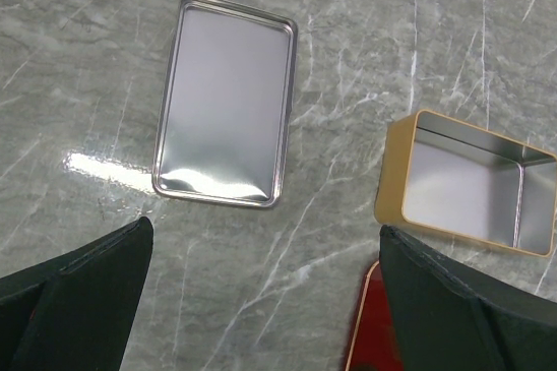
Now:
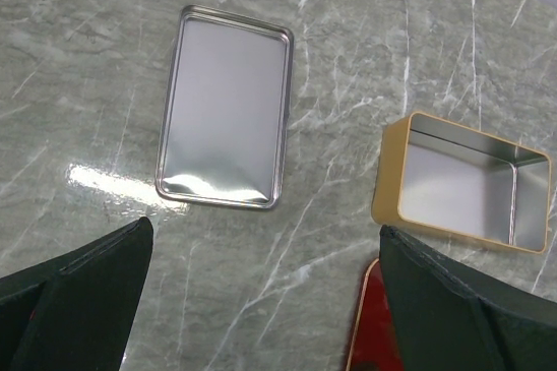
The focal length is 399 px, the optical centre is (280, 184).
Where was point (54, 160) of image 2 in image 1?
[47, 154]
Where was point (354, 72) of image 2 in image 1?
[359, 66]
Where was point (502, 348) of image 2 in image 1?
on the gripper
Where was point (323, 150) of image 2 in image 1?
[326, 148]
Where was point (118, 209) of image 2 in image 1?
[113, 206]
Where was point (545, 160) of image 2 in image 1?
[553, 160]
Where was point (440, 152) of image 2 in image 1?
[446, 151]
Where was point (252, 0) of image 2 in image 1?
out of view
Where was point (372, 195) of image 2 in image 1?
[375, 194]
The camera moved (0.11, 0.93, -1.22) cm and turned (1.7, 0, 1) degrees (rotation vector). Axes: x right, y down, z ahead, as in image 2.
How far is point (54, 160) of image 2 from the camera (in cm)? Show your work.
Same point in image 1: (47, 154)
Lens distortion: small
Corrected for the turn = (47, 154) rotated by (-1.7, 0, -1) degrees = (47, 170)
Shift in y = 170 − 160 = 10 px
Pixels from centre = 170 − 184 = -14 px
Depth = (focal length × move down − pixels from centre × move ahead) / shift = (399 × 0.93 − (-14) × (-1.22)) / 10 = (371.07 − 17.08) / 10 = 353.99 / 10 = 35.4 cm
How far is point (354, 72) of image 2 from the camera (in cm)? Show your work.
Same point in image 1: (359, 66)
Lens distortion: small
Corrected for the turn = (359, 66) rotated by (-1.7, 0, -1) degrees = (356, 77)
Shift in y = 77 − 72 = 5 px, too small to triangulate
Depth by eye ≈ 44.8 cm
